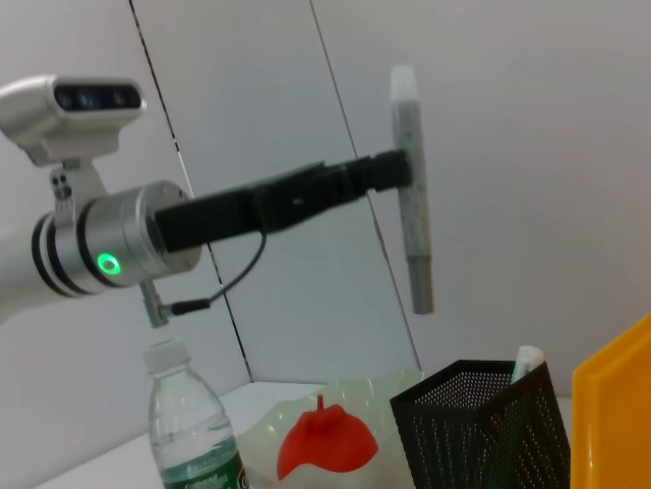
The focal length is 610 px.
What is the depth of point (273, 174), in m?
0.851
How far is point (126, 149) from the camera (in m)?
0.968
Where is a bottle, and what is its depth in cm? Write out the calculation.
Location: (195, 452)
Edge pixels: (148, 431), (223, 409)
Size in pixels = √((223 - 148)² + (431 - 409)²) = 78 px
Physical size ≈ 5.6 cm
Depth = focal length × physical size / size in pixels = 610 × 5.6 / 78 = 43.8 cm
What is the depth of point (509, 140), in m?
0.572
